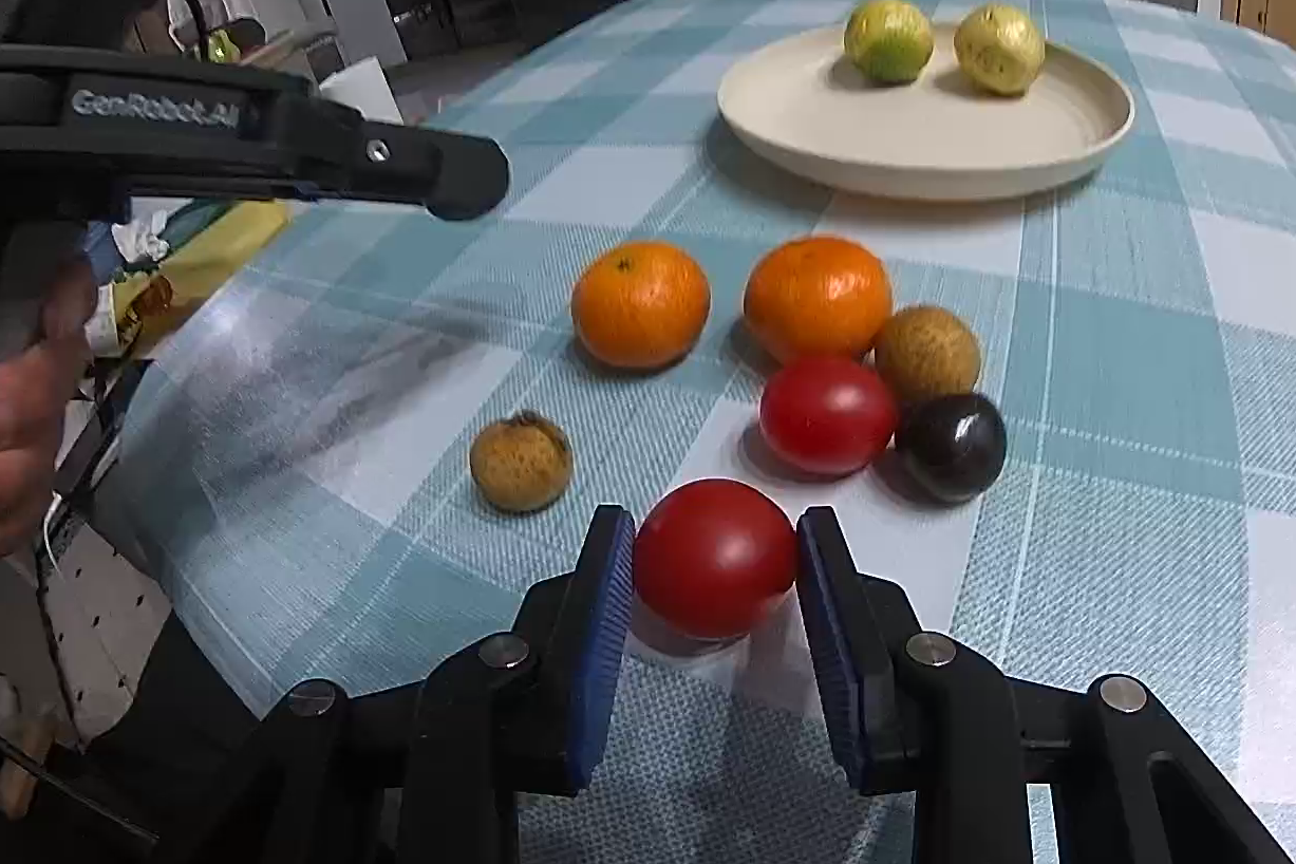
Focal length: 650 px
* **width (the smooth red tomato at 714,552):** 0.028 m
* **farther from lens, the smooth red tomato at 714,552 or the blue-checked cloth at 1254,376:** the blue-checked cloth
